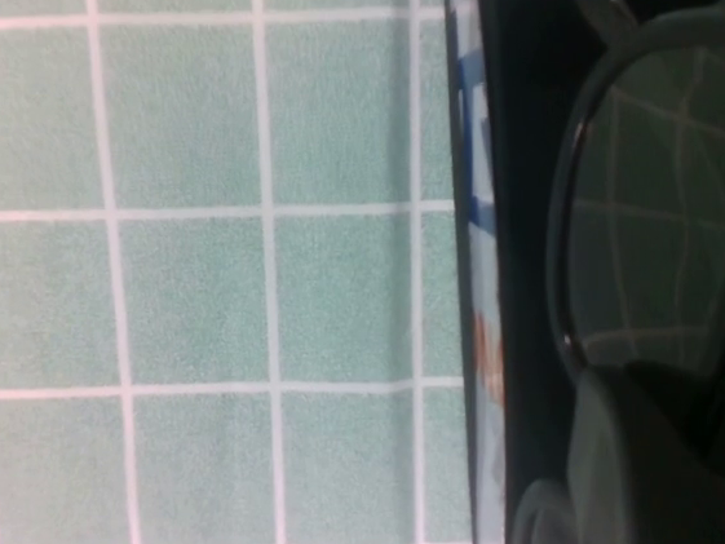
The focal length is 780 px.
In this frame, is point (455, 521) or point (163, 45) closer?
point (163, 45)

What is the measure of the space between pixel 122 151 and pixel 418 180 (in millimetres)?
74

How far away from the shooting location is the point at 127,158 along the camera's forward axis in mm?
195

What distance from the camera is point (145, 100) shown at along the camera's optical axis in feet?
0.635

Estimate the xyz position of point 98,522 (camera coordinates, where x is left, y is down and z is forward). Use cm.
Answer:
(7.1, 6.7, 21.0)

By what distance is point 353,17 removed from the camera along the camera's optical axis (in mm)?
192

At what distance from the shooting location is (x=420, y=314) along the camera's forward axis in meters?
0.203

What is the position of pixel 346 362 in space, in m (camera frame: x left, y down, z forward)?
(0.004, 0.024, 0.205)

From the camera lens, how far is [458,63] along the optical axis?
0.189 m

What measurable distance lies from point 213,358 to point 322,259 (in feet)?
0.127

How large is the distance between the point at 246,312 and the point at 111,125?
0.057 metres

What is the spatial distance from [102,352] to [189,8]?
89mm

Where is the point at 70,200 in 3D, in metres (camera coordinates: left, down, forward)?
(0.073, -0.018, 0.197)

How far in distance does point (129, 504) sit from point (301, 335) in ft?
0.214

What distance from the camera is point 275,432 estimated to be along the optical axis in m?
0.207

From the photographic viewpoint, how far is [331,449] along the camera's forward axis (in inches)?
8.20

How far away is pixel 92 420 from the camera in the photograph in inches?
8.08

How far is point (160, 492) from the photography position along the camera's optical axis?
0.209 m

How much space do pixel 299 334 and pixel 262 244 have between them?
2.5cm
